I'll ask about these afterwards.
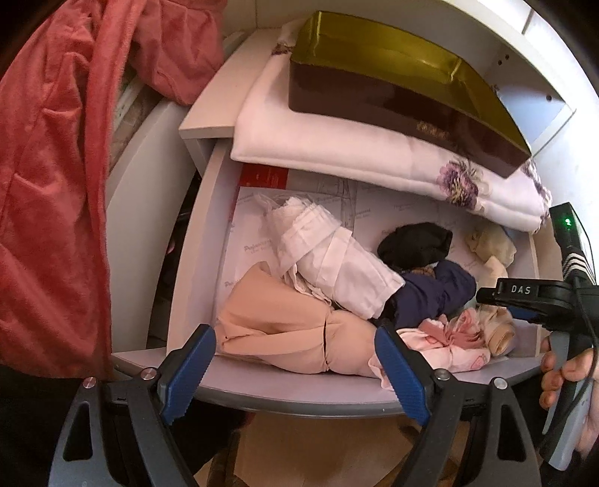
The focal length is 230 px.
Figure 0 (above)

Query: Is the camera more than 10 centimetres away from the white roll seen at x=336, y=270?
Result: yes
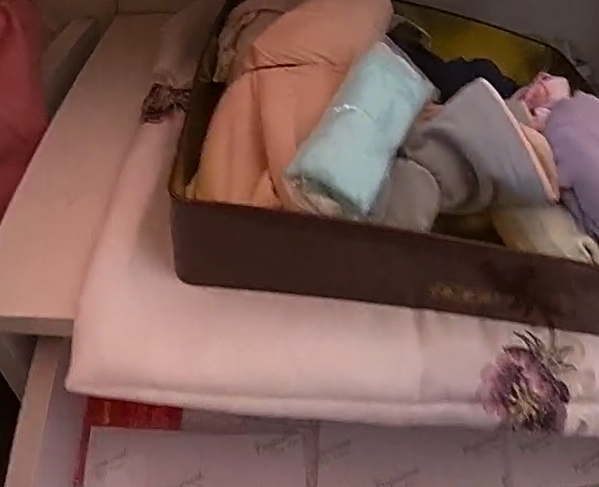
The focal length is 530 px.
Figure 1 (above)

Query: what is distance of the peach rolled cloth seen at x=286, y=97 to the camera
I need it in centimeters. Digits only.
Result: 25.3
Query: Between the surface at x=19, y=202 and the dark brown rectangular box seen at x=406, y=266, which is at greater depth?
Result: surface at x=19, y=202
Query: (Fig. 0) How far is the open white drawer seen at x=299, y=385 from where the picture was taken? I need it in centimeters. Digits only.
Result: 17.6
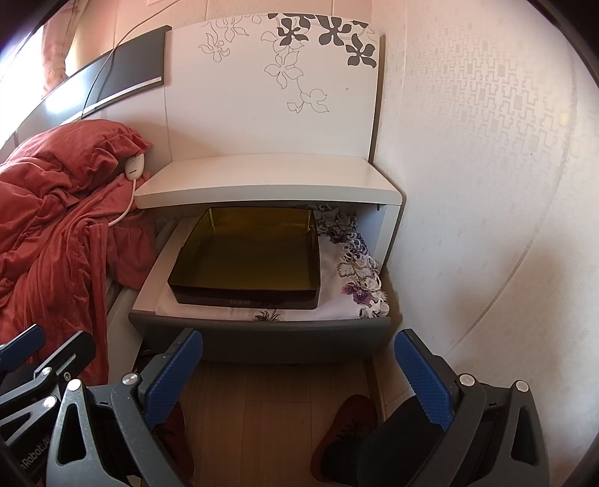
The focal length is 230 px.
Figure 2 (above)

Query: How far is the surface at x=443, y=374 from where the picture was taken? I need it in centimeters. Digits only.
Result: 6.7
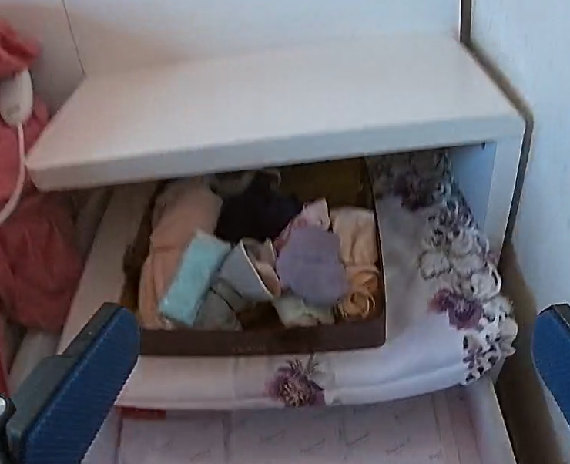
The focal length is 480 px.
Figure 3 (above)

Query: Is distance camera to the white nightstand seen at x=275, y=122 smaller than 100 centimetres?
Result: yes
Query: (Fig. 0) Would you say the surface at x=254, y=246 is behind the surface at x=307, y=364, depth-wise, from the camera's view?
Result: yes
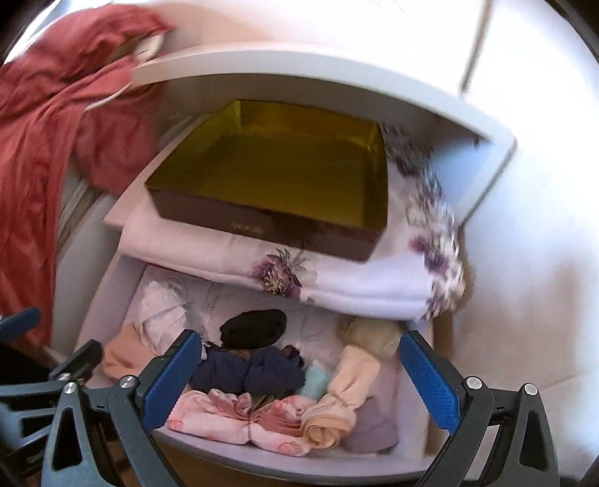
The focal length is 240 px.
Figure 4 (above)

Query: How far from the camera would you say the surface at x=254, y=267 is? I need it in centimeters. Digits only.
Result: 27.7
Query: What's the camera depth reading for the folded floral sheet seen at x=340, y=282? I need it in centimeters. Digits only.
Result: 28.0
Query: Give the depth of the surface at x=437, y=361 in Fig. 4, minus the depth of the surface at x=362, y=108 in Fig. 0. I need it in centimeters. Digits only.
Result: -10.6
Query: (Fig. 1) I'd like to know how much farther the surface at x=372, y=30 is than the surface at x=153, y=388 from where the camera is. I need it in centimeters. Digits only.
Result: 6.5
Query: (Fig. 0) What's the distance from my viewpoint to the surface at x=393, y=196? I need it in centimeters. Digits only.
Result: 32.3
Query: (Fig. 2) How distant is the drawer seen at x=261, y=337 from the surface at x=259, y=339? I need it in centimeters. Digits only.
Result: 0.8
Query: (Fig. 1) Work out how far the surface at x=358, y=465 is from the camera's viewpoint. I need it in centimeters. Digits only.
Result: 30.3
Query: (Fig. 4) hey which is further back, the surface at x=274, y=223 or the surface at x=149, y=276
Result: surface at x=149, y=276
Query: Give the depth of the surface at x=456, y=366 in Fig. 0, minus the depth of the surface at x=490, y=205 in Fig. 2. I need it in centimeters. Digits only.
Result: -3.1
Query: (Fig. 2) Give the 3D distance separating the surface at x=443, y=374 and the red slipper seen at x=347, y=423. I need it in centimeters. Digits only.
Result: 45.6
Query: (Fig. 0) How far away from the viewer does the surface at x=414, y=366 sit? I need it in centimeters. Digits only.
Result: 7.1
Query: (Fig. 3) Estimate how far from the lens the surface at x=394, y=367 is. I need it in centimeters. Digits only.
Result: 49.5
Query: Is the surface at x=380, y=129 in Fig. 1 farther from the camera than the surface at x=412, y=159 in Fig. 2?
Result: no
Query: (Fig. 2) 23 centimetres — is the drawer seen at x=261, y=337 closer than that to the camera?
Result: no
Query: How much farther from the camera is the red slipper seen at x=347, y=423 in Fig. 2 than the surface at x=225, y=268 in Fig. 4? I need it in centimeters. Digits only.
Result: 11.7
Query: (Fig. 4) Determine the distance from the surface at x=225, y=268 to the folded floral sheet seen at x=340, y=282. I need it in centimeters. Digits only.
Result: 14.0
